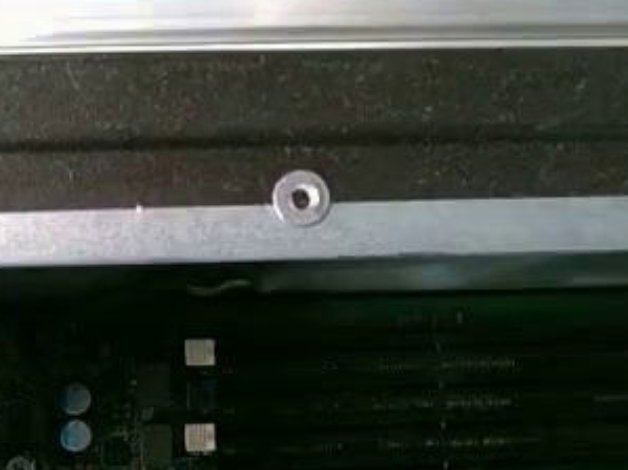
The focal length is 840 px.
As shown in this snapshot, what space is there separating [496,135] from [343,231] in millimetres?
16

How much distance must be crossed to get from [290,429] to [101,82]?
0.523 feet

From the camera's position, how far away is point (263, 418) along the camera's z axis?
21.5 centimetres

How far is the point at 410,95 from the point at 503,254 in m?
0.017

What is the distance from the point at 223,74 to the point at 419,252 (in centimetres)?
2.3

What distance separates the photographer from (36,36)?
0.243 meters

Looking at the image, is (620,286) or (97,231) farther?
(620,286)

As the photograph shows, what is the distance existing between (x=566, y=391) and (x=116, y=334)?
0.120m

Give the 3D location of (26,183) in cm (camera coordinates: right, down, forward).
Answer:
(-2.5, -0.4, 6.9)

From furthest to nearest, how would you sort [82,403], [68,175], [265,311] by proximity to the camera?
[265,311], [82,403], [68,175]

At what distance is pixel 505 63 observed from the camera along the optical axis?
7.7 cm

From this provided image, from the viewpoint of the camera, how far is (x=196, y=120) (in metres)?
0.072

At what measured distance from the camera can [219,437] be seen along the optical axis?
0.691 feet

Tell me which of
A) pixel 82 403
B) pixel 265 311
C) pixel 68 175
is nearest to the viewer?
pixel 68 175

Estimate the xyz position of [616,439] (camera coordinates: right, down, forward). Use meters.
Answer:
(0.079, 0.054, 0.231)

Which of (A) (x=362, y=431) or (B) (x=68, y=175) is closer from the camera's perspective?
(B) (x=68, y=175)

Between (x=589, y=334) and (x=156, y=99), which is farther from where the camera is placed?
(x=589, y=334)

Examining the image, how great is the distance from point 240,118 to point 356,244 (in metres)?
0.015

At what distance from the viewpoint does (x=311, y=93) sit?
74mm

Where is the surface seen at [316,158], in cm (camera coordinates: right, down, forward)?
(0.0, -0.7, 7.5)

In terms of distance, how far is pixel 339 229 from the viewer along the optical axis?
0.074 metres

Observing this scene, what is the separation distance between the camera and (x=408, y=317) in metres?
0.228

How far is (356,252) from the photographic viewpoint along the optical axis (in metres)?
0.075
